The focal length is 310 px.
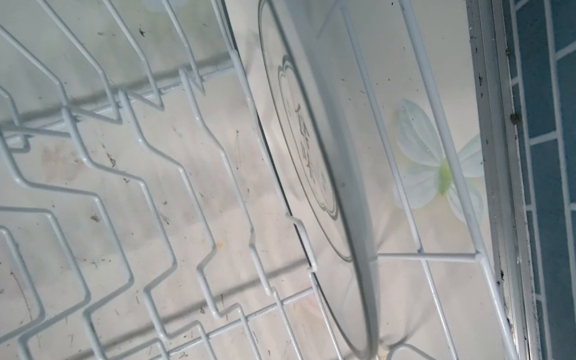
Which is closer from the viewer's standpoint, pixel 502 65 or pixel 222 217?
pixel 222 217

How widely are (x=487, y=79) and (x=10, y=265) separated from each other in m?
0.409

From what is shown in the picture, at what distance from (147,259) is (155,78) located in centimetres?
11.7

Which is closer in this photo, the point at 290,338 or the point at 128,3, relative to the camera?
the point at 290,338

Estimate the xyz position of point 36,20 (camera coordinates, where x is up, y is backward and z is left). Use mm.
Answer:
(92, -250, 154)

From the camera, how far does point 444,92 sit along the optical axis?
0.256 metres

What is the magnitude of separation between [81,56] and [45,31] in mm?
23

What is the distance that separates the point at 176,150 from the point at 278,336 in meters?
0.146

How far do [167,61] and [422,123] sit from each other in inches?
7.62

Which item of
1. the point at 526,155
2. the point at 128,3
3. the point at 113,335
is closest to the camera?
the point at 113,335

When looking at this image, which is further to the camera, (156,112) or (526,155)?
(526,155)

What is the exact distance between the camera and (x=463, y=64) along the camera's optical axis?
0.849 ft

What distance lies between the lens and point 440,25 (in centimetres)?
26.1

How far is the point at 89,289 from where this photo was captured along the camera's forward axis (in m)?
0.234

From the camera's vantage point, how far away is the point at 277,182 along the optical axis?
243 millimetres

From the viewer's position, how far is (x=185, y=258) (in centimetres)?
23.6

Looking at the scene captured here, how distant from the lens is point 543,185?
0.895 feet

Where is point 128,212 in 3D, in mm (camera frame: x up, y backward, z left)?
(-23, -238, 105)

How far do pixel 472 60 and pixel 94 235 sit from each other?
31.6 centimetres

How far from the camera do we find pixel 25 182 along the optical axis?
0.237 meters

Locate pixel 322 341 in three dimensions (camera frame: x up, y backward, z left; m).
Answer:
(-0.117, -0.232, -0.028)

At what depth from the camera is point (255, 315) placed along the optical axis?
0.232 metres

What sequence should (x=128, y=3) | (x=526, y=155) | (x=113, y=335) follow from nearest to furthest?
(x=113, y=335) → (x=128, y=3) → (x=526, y=155)
